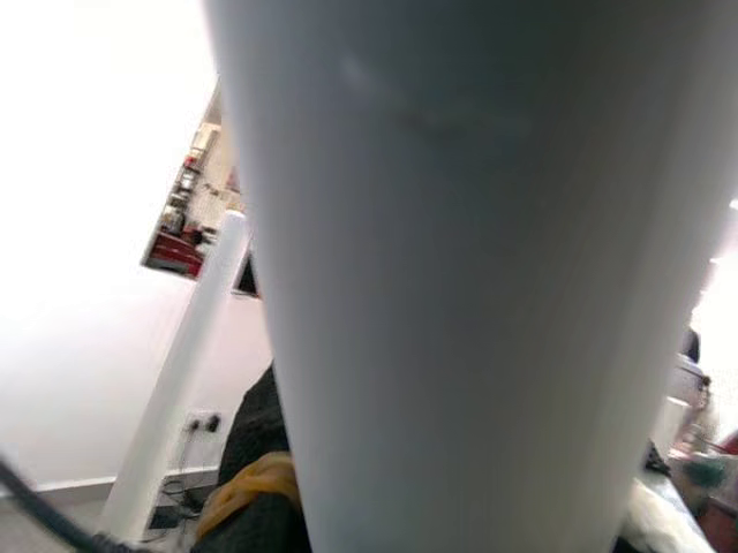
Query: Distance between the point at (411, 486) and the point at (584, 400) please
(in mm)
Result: 23 mm
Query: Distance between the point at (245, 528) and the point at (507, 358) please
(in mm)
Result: 41 mm
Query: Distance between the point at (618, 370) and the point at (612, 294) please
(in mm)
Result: 10 mm
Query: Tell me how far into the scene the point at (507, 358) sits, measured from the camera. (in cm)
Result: 4.9 cm
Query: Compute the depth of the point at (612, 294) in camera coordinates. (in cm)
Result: 4.8 cm
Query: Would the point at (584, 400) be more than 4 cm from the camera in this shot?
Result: yes
